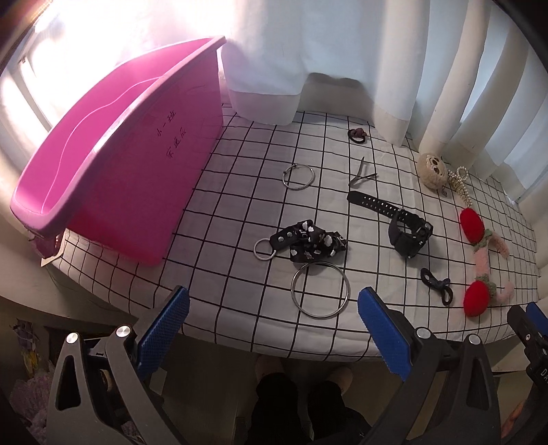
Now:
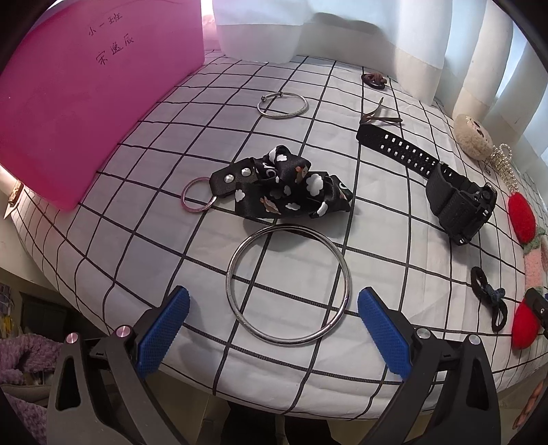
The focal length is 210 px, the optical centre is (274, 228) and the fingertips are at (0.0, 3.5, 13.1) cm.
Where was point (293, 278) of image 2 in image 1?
[322, 287]
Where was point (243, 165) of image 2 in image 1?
[287, 230]
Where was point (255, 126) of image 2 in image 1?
[285, 197]
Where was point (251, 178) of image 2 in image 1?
[293, 238]
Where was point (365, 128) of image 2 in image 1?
[352, 193]
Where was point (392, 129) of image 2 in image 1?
[370, 184]
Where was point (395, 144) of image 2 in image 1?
[370, 200]
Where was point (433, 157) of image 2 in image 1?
[394, 206]
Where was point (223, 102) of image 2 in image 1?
[256, 175]
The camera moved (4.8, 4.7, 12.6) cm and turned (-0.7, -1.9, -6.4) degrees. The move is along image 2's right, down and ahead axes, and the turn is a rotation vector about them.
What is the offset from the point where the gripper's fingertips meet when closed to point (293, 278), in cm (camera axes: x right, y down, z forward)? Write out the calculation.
Same point in image 1: (322, 287)
Lens distortion: too large to triangulate
Depth by eye: about 11.9 cm
Right of the camera = (x - centre x) * depth / focal length = (293 - 274) * 11.9 / 210 = 1.1 cm
Down from the camera = (y - centre y) * depth / focal length = (278 - 228) * 11.9 / 210 = 2.8 cm
Offset = (right, down, depth) - fingertips = (1.1, 2.8, 11.9) - (0.0, 3.5, 13.1) = (1.1, -0.7, -1.2) cm
If I closed now, would that point be between the fingertips? yes
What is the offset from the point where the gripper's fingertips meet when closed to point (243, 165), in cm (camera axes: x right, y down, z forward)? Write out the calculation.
Same point in image 1: (287, 230)
Lens distortion: small
Corrected for the turn = (287, 230) rotated by (0.7, 1.9, 6.4) degrees = (294, 229)
Parallax in y = 229 - 165 = 64 px
Pixels from centre = 229 - 228 = 1 px
Depth = (focal length * move down - pixels from centre * move ahead) / parallax = (210 * 4.7 - 1 * 12.6) / 64 = (987 - 12.6) / 64 = 974.4 / 64 = 15.2 cm
Right of the camera: about -2.4 cm
Down from the camera: about -4.7 cm
Offset = (right, down, depth) - fingertips = (-2.4, -4.7, 15.2) - (0.0, 3.5, 13.1) = (-2.4, -8.2, 2.1) cm
If I closed now, would that point be between the fingertips? no
